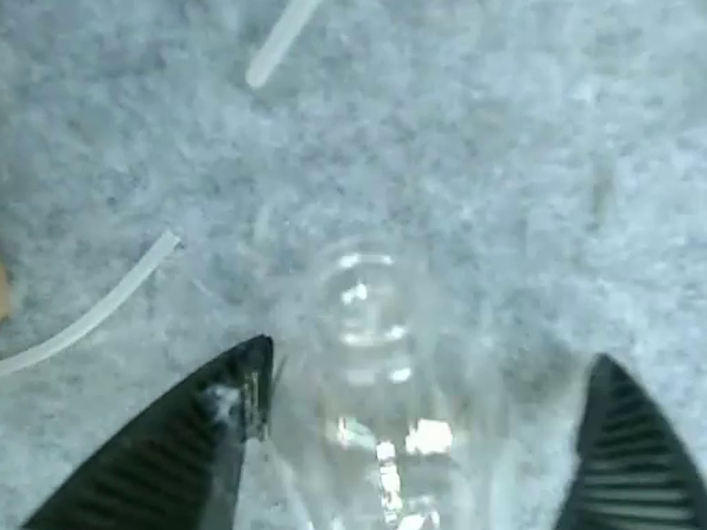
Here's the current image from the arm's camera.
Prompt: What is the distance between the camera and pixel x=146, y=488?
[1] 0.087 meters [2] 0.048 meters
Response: [1] 0.087 meters

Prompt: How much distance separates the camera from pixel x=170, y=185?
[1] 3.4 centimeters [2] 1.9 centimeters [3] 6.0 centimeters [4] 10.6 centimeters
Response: [4] 10.6 centimeters

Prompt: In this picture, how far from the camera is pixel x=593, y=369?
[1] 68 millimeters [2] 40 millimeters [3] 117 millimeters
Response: [3] 117 millimeters

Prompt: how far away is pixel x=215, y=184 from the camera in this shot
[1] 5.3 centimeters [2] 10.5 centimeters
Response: [2] 10.5 centimeters

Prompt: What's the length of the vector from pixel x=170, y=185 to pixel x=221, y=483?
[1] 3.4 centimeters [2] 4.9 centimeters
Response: [2] 4.9 centimeters

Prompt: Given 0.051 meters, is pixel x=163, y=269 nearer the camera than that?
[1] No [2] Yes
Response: [1] No

